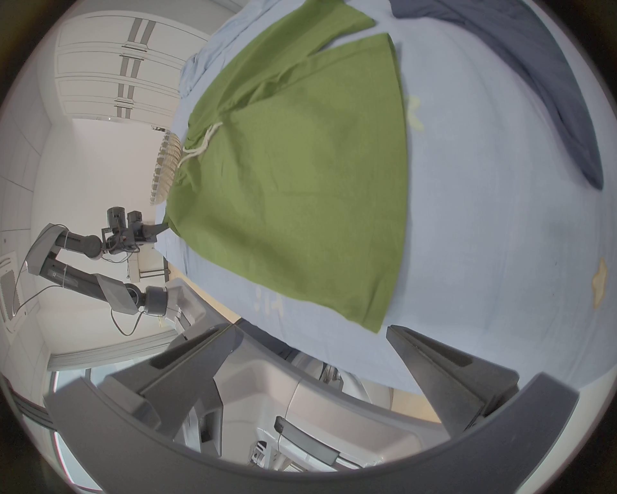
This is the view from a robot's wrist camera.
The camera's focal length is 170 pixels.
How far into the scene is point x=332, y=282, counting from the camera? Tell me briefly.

Point x=332, y=282 sits about 12.7 centimetres away.

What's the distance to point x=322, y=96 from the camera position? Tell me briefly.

12.5 centimetres, roughly.

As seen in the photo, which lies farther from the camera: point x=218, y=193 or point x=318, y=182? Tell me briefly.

Point x=218, y=193, by depth.

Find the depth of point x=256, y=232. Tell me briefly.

18.4 centimetres.

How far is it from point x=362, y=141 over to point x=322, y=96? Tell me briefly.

Looks like 7.0 centimetres.

